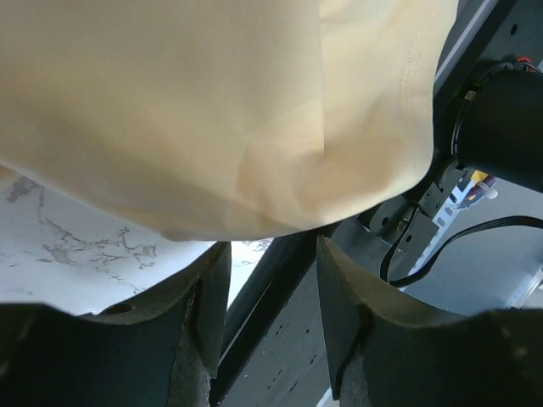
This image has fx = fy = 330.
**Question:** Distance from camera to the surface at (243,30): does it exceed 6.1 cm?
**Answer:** Yes

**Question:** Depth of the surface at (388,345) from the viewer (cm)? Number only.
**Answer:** 5.6

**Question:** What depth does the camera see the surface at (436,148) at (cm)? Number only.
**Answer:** 21.5

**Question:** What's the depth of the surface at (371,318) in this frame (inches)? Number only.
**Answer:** 2.7

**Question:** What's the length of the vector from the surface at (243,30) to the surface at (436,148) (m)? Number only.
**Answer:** 0.155

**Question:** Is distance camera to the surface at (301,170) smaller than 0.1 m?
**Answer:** No

